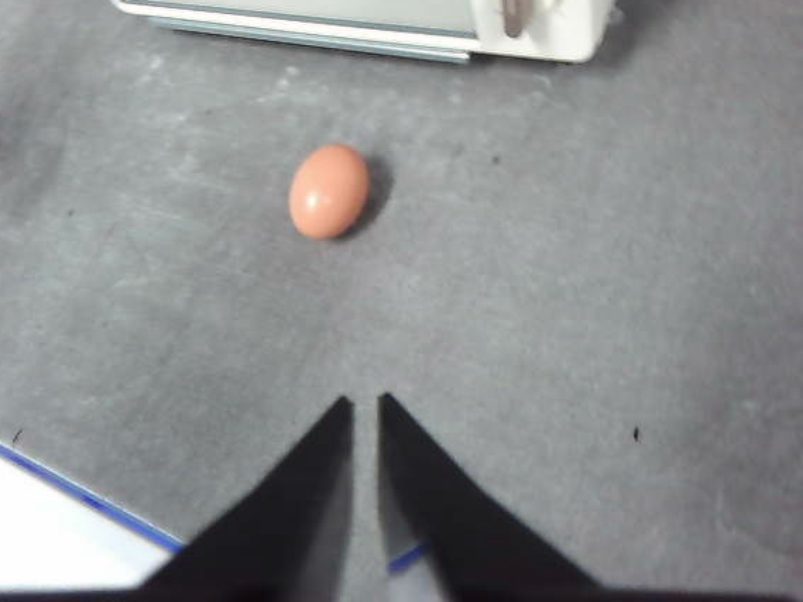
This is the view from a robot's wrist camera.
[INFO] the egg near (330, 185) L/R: Left.
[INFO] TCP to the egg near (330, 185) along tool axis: 24.0 centimetres.
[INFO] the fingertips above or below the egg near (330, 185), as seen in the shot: Below.
